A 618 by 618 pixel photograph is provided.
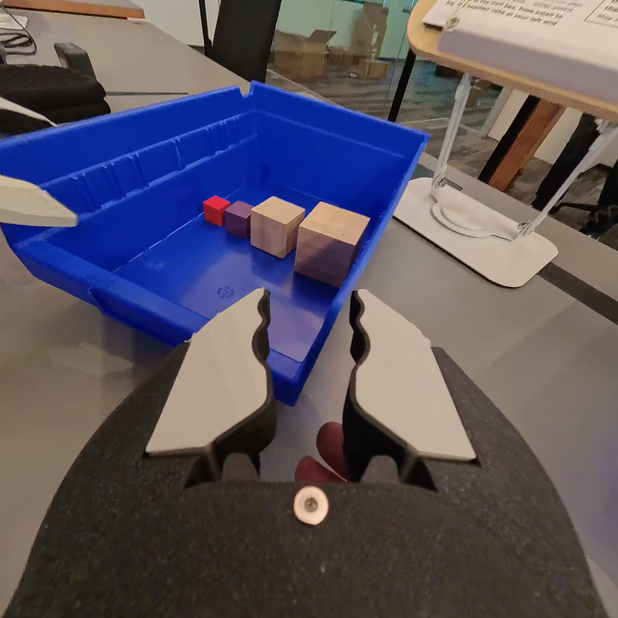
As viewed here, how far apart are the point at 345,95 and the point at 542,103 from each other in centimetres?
256.7

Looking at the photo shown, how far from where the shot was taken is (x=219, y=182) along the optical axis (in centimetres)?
32.0

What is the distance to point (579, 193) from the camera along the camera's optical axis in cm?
261.3

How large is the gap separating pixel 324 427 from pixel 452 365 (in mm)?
101

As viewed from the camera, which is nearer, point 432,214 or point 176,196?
point 176,196

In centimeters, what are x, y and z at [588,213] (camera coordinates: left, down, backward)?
(-230.4, -78.1, -230.7)

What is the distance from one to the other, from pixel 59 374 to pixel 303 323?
6.64 inches

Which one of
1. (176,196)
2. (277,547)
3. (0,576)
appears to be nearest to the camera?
(277,547)

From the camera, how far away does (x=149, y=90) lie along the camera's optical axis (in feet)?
2.302

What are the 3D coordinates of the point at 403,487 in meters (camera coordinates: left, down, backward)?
(-0.018, 0.034, -0.051)

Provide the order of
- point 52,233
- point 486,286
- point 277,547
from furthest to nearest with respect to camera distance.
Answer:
1. point 486,286
2. point 52,233
3. point 277,547

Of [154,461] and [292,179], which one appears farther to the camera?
[292,179]

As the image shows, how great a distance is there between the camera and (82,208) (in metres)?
0.200

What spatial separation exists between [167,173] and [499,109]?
434.8 cm

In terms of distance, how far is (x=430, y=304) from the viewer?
272mm

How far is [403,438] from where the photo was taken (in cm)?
6.4

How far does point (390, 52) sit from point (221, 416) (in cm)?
665.6

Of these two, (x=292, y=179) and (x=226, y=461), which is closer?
(x=226, y=461)

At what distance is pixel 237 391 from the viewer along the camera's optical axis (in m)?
0.074

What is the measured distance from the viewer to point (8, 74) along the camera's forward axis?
0.403 meters

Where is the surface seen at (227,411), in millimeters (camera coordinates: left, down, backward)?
(21, 26, -69)

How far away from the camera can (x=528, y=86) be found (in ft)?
0.836

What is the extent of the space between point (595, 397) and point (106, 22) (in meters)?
1.908
